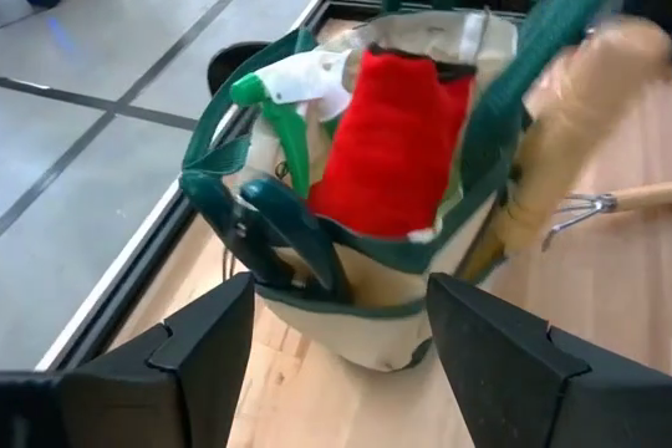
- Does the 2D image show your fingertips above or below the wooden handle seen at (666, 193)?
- Below
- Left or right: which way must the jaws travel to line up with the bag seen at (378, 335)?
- Right
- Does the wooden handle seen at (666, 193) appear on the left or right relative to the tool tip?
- Right
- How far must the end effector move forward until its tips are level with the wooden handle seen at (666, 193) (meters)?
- 0.199 m
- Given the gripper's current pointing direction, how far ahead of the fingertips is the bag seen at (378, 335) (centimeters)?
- 6.7 cm
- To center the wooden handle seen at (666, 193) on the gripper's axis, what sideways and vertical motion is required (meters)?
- Right by 0.265 m and down by 0.024 m
